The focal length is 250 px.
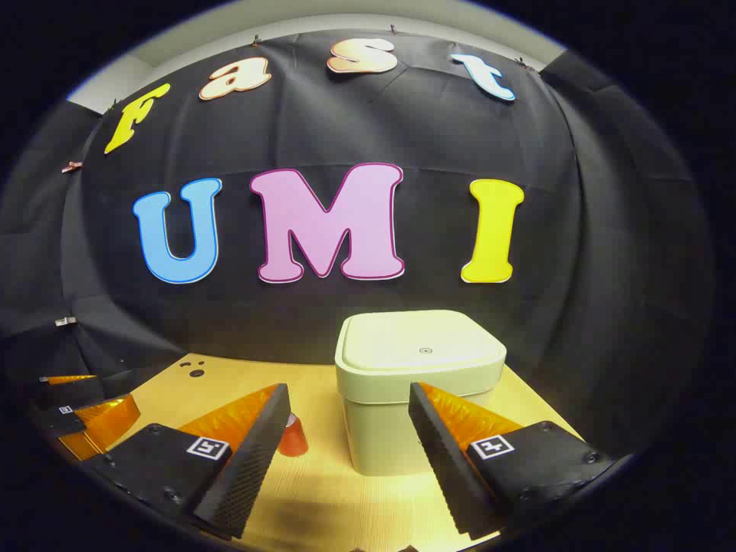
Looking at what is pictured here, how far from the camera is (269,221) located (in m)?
0.506

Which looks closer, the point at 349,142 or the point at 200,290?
the point at 349,142

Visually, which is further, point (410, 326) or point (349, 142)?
point (349, 142)

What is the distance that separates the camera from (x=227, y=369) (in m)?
0.640

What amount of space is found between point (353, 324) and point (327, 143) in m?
0.429

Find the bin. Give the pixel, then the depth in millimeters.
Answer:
[384, 429], 228 millimeters

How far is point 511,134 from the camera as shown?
18.01 inches

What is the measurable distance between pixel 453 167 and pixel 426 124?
0.434 ft

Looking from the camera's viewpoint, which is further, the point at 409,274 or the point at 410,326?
the point at 409,274

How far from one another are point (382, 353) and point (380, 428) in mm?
104

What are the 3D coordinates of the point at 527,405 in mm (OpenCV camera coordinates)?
(379, 329, 403)

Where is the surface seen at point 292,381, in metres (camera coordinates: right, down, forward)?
(-0.205, 0.331, 0.603)

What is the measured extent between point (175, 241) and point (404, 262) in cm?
57.7

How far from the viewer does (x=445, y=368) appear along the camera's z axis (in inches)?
8.56

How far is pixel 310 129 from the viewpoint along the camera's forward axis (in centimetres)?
45.0

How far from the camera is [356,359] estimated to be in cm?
24.3

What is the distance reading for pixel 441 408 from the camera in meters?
0.105

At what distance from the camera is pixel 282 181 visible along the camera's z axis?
478mm
